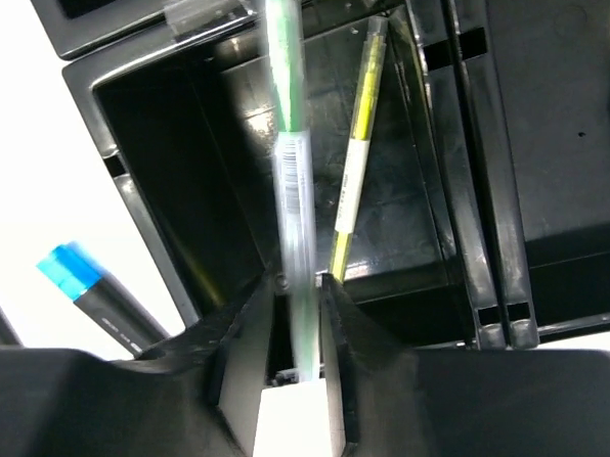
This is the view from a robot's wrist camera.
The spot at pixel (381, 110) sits 19.2cm from the camera.
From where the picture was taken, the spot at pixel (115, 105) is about 13.9cm away.
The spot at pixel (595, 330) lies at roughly 17.5cm from the camera.
